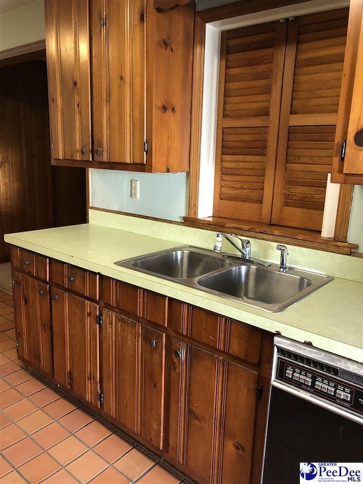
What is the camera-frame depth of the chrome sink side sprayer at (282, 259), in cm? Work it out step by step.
Edges: (280, 244), (285, 271)
Actual size parallel to the image plane ≈ 12.6 cm
Apparent size = √((285 − 280)² + (271 − 244)²) = 27 px
Focal length ≈ 380 px
Depth = focal length × actual size ÷ apparent size = 380 × 12.6 ÷ 27 = 177.3 cm
